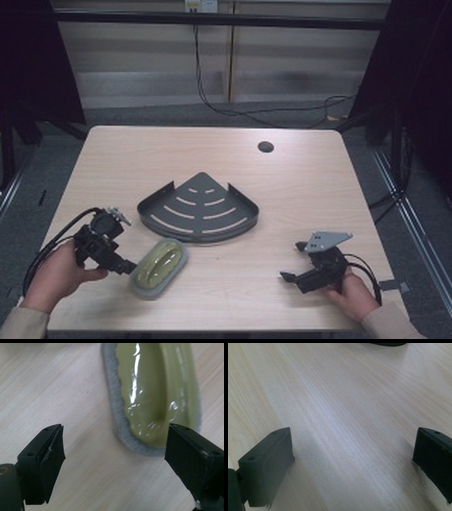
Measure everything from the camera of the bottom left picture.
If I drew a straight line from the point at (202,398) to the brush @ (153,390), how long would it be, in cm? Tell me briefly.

Best guess: 6.5 cm.

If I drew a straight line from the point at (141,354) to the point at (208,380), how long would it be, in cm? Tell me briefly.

Best guess: 8.3 cm.

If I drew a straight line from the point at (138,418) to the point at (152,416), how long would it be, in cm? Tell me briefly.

Best guess: 1.2 cm.

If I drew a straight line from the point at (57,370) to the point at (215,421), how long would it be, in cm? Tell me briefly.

Best guess: 17.0 cm.

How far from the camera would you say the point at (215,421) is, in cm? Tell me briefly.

I'd estimate 18.4 cm.

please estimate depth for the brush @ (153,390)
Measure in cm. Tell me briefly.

Roughly 14.9 cm from the viewpoint.

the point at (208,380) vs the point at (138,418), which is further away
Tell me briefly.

Looks like the point at (208,380).

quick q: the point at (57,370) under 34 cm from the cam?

Yep

